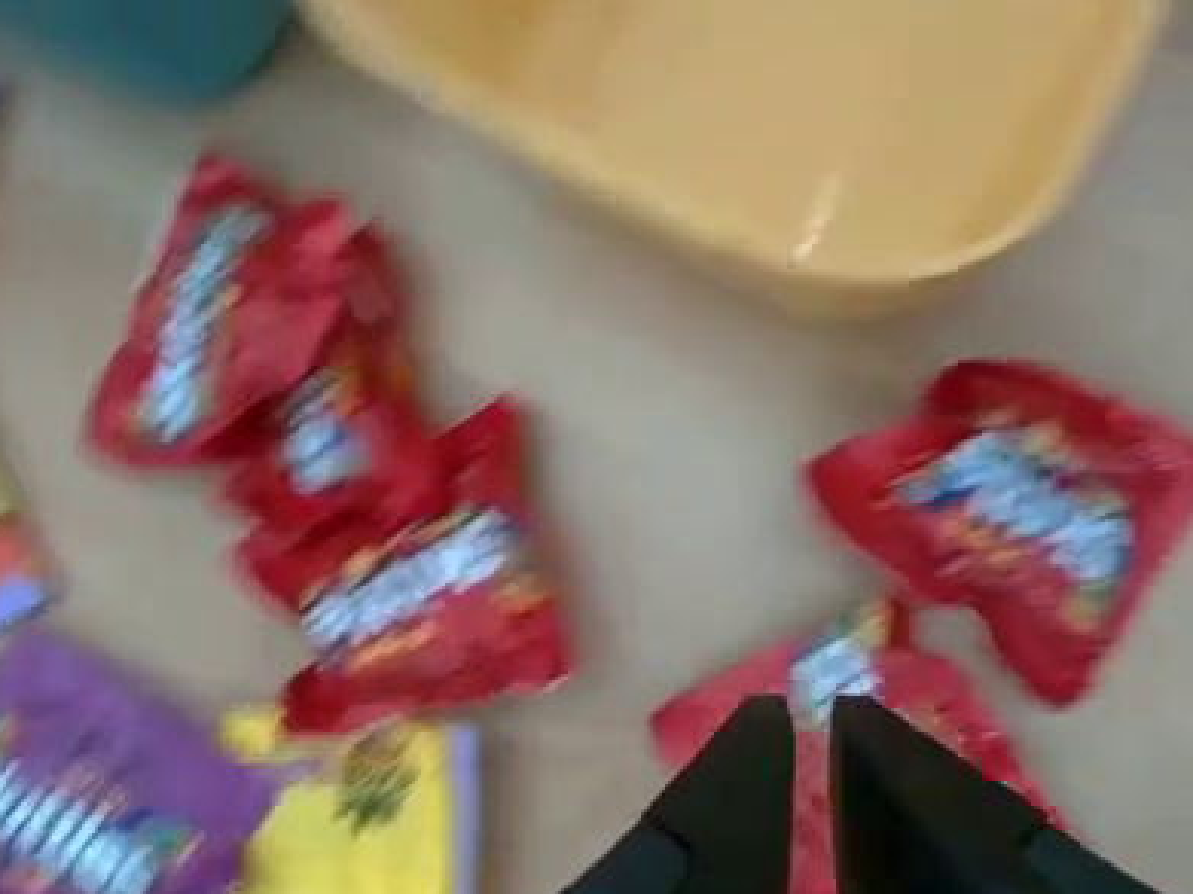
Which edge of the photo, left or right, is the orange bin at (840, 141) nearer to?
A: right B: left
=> A
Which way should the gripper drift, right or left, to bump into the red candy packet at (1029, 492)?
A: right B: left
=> A
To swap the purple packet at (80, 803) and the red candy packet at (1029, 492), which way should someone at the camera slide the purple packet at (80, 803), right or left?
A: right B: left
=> A
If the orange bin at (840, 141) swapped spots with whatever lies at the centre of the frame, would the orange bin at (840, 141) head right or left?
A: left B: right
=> A
